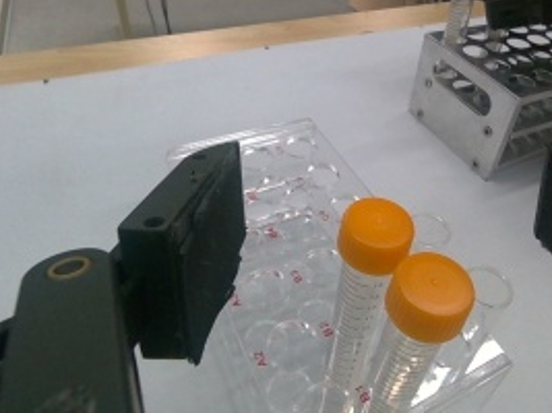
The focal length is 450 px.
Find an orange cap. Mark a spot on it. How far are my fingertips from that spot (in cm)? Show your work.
Where the fingertips would meet: at (384, 173), depth ≈ 11.2 cm
Orange cap: at (428, 296), depth ≈ 10.9 cm
Forward = object depth - fingertip depth = 10.9 - 11.2 = -0.3 cm
Right of the fingertips ≈ 1.0 cm
Down from the fingertips ≈ 3.0 cm
Distance = sqrt(forward^2 + right^2 + down^2) = sqrt((-0.3)^2 + 1.0^2 + 3.0^2) = 3.2 cm
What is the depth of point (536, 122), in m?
0.318
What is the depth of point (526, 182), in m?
0.338
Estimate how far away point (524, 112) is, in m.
0.314
